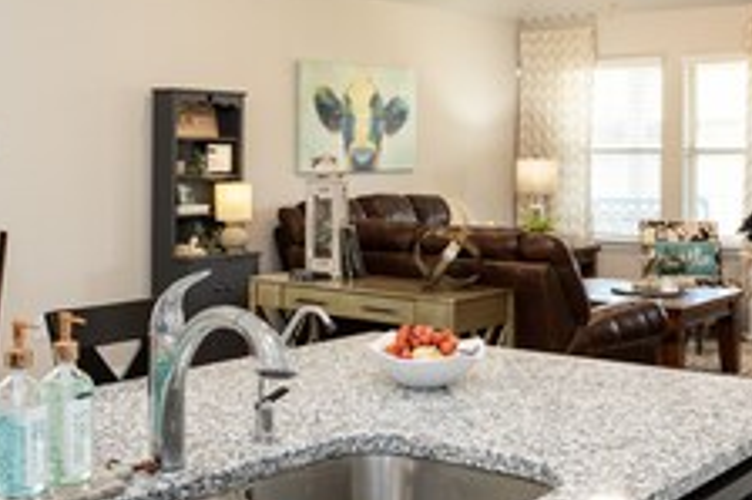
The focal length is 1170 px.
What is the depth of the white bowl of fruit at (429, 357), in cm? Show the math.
Edge pixels: (372, 346), (487, 346)
Physical size ≈ 21.8 cm
Size in pixels = 487 - 372 = 115 px
Depth = focal length * physical size / size in pixels = 1170 * 21.8 / 115 = 221.8 cm
